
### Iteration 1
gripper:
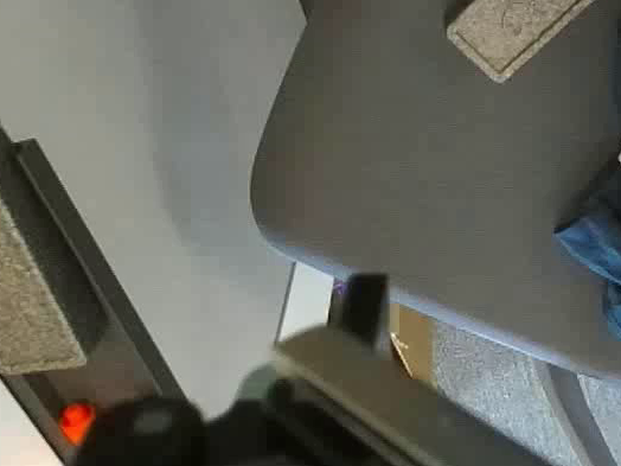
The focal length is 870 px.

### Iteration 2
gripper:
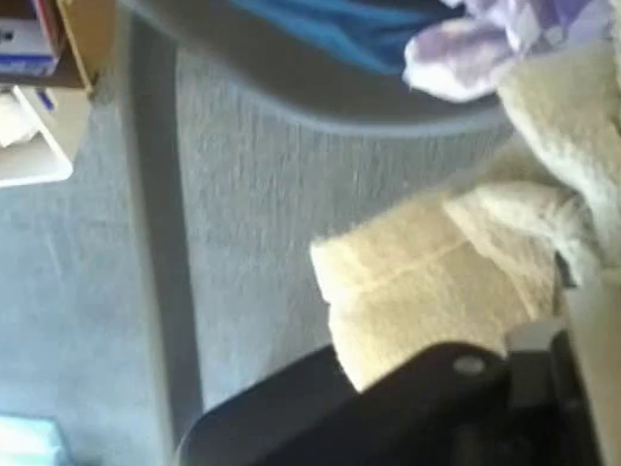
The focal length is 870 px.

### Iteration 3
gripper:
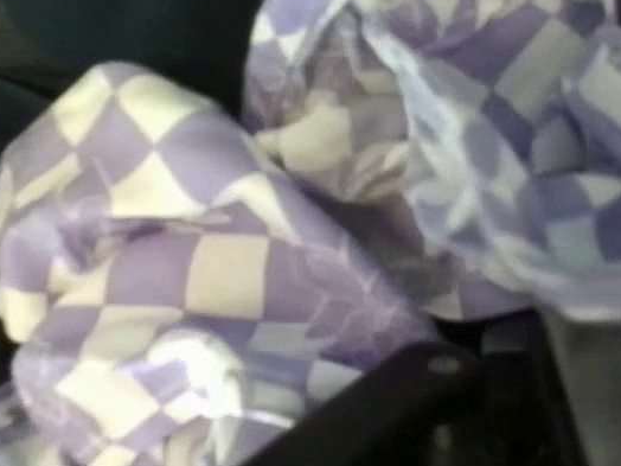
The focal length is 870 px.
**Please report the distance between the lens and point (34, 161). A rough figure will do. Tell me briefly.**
Approximately 7 inches.

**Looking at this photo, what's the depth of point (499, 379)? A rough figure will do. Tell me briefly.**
Roughly 5 inches from the viewpoint.

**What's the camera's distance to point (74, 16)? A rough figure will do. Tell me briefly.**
Around 7 inches.

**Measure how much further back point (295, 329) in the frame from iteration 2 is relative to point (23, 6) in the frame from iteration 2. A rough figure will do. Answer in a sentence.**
Point (295, 329) in the frame from iteration 2 is 36 inches farther back.

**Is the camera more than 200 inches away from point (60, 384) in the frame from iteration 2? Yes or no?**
No

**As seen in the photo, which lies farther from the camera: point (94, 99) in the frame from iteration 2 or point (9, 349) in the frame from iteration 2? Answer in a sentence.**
My answer is point (9, 349) in the frame from iteration 2.

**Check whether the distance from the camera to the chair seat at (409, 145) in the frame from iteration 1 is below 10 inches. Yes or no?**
No

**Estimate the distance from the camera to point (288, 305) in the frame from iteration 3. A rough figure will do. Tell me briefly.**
6 inches, roughly.

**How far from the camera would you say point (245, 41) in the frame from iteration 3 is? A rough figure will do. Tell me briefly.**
Maybe 7 inches.

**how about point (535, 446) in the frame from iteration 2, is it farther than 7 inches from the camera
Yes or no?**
No

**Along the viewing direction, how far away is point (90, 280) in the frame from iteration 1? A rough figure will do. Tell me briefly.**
Estimated at 18 inches.

